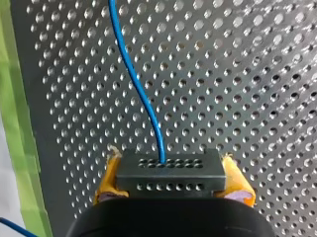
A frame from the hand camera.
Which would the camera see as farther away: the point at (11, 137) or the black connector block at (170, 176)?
The farther one is the point at (11, 137).
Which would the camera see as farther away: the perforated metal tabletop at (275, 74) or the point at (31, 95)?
The farther one is the point at (31, 95).
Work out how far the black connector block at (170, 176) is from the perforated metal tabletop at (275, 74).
It comes to 25.3 centimetres.
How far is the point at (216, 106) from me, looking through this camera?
Approximately 34.3 centimetres.
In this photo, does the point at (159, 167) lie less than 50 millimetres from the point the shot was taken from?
No.
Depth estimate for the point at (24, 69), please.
37.5 centimetres.
